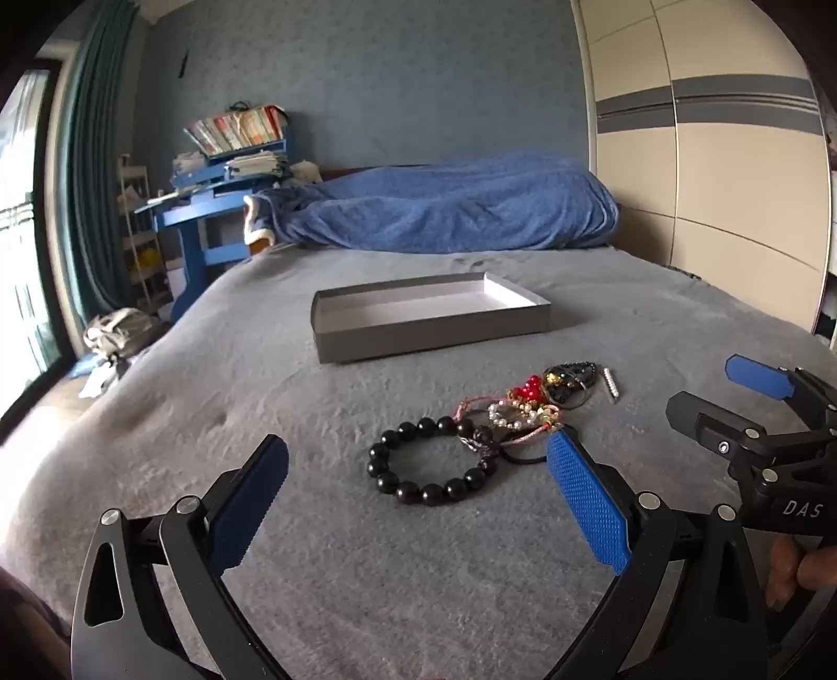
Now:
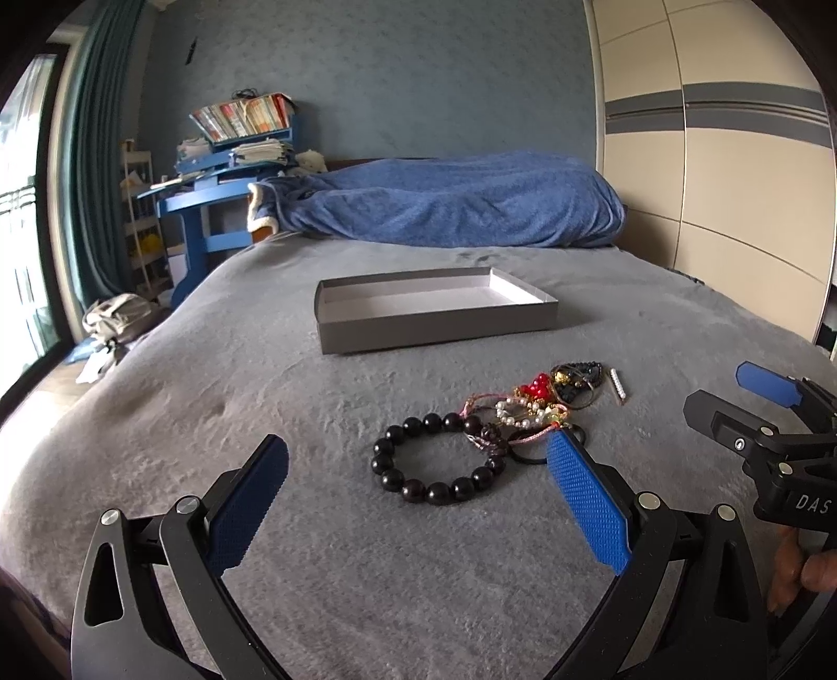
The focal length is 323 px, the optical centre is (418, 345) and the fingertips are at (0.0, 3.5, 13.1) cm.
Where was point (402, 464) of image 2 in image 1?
[397, 467]
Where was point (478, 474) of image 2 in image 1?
[471, 475]
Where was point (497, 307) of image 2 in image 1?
[491, 312]
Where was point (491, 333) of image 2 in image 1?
[485, 338]
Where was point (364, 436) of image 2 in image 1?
[361, 441]
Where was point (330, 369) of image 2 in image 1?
[327, 377]
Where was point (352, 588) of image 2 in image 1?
[349, 586]
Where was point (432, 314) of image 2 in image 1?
[427, 320]
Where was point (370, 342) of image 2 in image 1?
[366, 350]
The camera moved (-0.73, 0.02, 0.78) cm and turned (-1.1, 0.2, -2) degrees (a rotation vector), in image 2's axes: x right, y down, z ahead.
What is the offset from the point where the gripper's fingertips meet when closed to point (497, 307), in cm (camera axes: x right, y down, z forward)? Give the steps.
In image 1: (491, 312)
Lens distortion: small
With the camera's turn undone = (491, 312) rotated by (1.1, -0.2, 2) degrees = (491, 308)
Disparity in x = 491 - 497 = -6 px, too small to triangulate
Estimated depth ~ 34.6 cm
Right of the camera ~ 8.6 cm
Down from the camera ~ -4.2 cm
From the fingertips = (right, down, depth) - fingertips = (8.6, -4.2, 34.6) - (0.0, 3.5, 13.1) = (8.6, -7.7, 21.5) cm
Would closing now pinch that exact spot? no
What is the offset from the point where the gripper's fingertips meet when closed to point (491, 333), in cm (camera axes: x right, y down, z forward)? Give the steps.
In image 1: (485, 338)
Lens distortion: small
With the camera's turn undone = (485, 338) rotated by (1.1, -0.2, 2) degrees = (484, 334)
Disparity in x = 484 - 491 = -7 px, too small to triangulate
Estimated depth ~ 36.2 cm
Right of the camera = (x - centre x) * depth / focal length = (491 - 418) * 36.2 / 323 = 8.2 cm
Down from the camera = (y - centre y) * depth / focal length = (333 - 345) * 36.2 / 323 = -1.3 cm
From the fingertips = (right, down, depth) - fingertips = (8.2, -1.3, 36.2) - (0.0, 3.5, 13.1) = (8.2, -4.8, 23.1) cm
Would closing now pinch that exact spot? no
